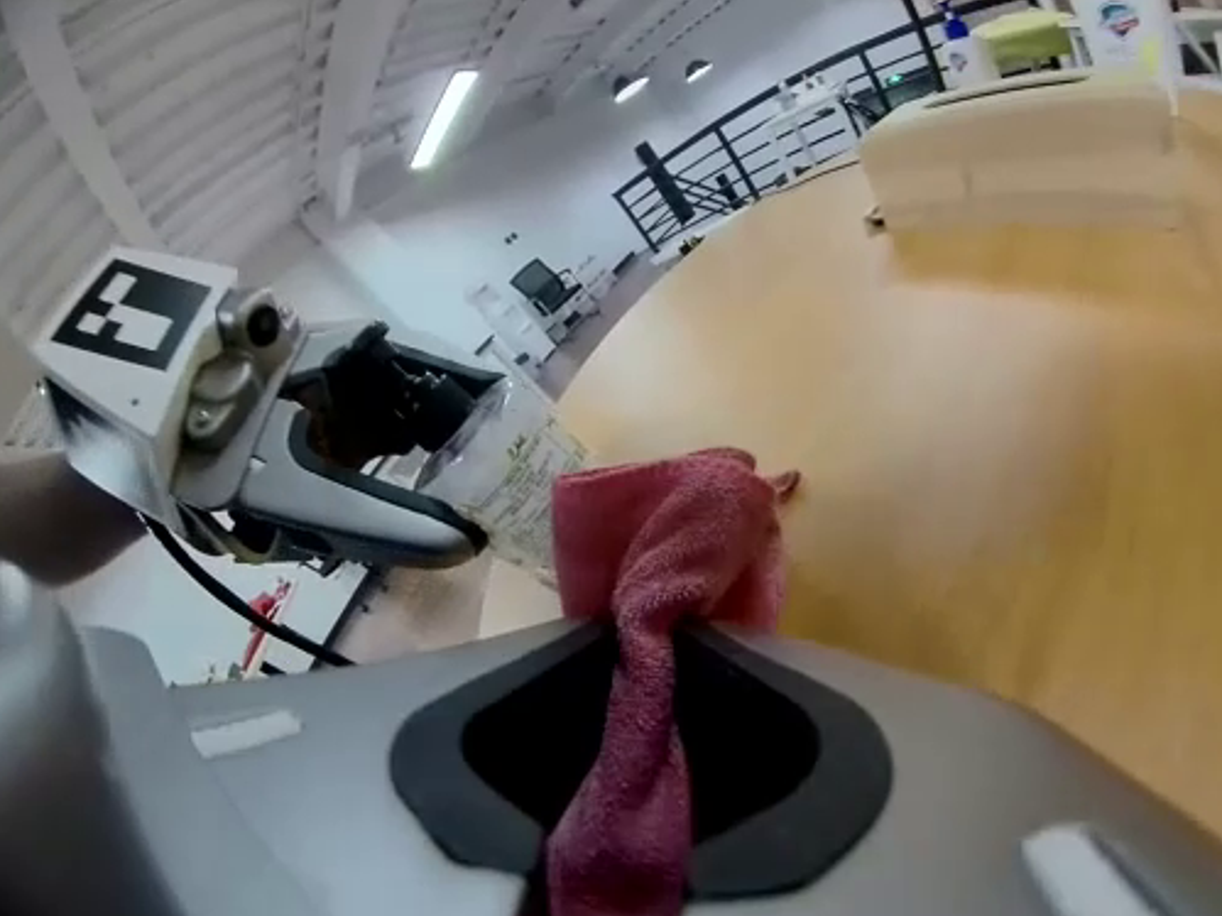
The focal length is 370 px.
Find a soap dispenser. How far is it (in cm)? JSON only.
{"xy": [498, 466], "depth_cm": 13.1}
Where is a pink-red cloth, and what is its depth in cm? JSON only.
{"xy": [645, 554], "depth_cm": 10.8}
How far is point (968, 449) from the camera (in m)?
0.125
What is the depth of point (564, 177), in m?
4.244
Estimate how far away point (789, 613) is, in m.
0.133
